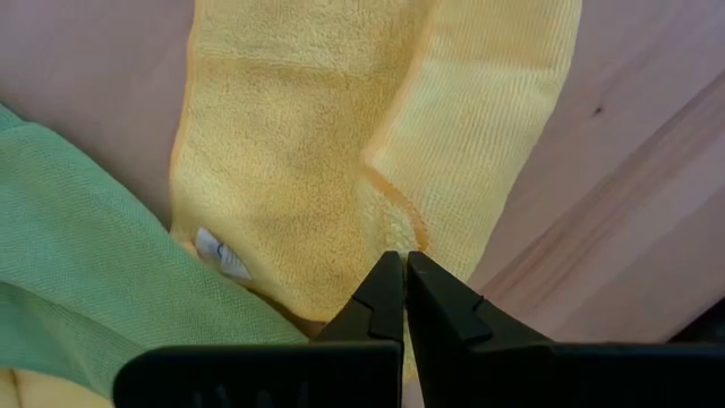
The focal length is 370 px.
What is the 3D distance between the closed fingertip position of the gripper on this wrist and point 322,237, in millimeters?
102

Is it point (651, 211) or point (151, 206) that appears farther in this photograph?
point (151, 206)

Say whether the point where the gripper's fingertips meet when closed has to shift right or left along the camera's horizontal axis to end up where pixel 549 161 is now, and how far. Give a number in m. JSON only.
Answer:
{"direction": "right", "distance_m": 0.097}

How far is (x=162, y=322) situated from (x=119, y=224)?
65 mm

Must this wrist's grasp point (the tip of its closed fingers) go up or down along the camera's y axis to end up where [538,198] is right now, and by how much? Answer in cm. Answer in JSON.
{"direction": "up", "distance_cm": 2.4}

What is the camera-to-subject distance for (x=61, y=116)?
24.0cm

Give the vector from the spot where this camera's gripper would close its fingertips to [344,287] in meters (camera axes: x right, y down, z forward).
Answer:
(-0.022, 0.024, 0.090)

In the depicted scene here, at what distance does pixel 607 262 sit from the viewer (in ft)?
0.701

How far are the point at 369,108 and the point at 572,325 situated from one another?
17.6 centimetres

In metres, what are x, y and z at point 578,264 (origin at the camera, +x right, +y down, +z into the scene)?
(0.126, 0.034, 0.215)

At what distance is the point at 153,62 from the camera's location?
22.9 centimetres

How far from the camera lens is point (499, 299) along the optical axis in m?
0.222

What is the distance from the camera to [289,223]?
20.8cm

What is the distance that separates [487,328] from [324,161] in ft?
0.524

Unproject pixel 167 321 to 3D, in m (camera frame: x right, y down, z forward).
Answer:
(-0.120, 0.069, 0.220)

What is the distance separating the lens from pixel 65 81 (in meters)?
0.238

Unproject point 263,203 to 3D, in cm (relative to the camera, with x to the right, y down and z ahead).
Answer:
(-5.9, -0.2, 21.0)

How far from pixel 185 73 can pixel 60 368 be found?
21.2 centimetres

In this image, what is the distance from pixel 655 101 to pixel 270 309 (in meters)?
0.250

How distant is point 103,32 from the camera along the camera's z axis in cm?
23.2

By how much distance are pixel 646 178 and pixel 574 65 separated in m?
0.077

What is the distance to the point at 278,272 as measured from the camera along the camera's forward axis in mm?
206

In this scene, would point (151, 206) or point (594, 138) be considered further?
point (151, 206)

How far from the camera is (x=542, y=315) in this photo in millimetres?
220
